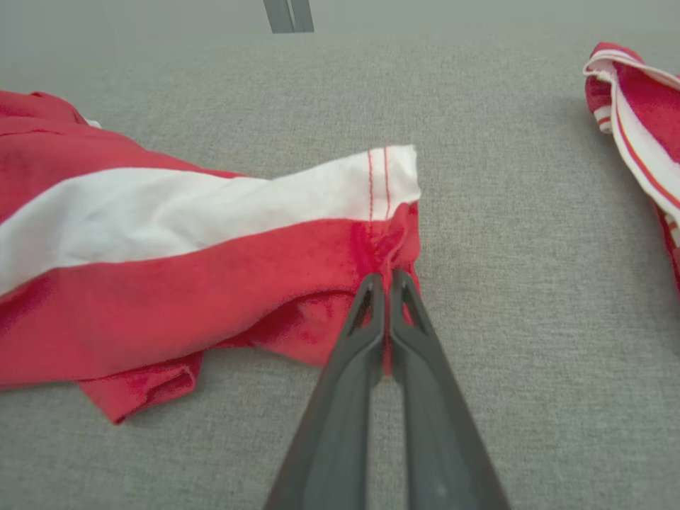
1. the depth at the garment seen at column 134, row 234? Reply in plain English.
The estimated depth of the garment seen at column 134, row 234 from the camera is 0.134 m.
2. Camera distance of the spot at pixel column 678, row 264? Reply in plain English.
The camera is separated from the spot at pixel column 678, row 264 by 0.138 m.
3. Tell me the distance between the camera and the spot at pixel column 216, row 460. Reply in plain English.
The depth of the spot at pixel column 216, row 460 is 0.140 m.
